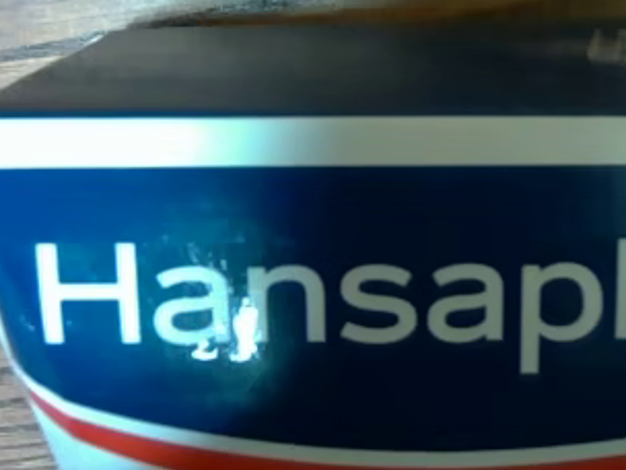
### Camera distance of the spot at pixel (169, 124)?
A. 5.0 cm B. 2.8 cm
A

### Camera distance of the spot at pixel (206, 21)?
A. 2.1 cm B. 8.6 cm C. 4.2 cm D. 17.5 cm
B

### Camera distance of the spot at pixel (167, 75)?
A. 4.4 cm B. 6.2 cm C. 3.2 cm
B

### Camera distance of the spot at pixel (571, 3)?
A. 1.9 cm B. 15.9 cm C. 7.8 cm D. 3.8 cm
C

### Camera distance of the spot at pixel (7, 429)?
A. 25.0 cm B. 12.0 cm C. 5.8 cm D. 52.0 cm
B

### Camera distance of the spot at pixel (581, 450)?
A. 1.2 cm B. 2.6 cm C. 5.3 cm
C

